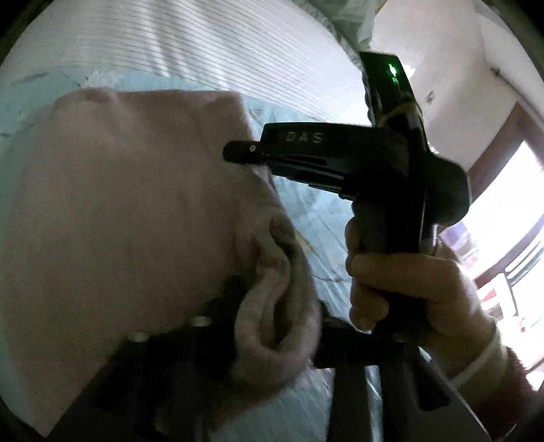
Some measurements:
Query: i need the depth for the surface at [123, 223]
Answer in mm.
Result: 106
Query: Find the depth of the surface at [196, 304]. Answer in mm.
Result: 111
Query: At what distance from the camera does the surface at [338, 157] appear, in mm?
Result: 71
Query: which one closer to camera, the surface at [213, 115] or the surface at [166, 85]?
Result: surface at [213, 115]
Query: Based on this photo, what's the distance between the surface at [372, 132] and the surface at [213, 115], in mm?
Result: 166
